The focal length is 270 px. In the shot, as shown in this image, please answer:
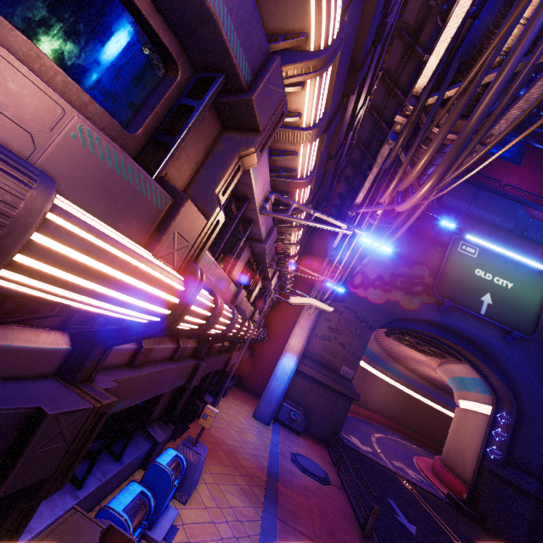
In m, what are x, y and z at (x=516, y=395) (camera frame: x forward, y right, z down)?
(21.56, 19.44, 9.87)

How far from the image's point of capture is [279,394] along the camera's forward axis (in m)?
16.2

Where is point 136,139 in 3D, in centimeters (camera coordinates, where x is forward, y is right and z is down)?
(297, -148, -144)

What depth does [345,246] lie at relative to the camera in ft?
43.0

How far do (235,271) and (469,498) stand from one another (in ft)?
92.1

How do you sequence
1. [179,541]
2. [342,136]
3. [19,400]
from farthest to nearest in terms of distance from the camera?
[342,136], [179,541], [19,400]

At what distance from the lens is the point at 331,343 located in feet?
67.8

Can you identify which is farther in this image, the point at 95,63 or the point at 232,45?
the point at 232,45

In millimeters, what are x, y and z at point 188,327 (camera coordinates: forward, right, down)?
(4539, -1383, 929)

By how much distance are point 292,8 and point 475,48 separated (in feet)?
12.8

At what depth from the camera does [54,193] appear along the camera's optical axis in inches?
69.7

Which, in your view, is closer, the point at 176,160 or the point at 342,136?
the point at 176,160

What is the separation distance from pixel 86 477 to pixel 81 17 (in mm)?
6575

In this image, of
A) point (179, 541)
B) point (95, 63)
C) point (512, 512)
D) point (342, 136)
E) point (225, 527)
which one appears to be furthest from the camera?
point (512, 512)

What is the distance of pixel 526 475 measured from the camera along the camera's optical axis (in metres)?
18.7

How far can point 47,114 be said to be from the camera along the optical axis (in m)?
1.98

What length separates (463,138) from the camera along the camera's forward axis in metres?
4.41

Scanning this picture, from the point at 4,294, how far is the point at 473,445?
3482 cm

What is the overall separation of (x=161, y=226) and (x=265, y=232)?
5.53 meters

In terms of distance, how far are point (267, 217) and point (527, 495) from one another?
2538cm

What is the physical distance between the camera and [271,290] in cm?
1642

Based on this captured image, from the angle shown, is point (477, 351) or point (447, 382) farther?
point (447, 382)

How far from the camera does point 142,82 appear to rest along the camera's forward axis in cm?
305
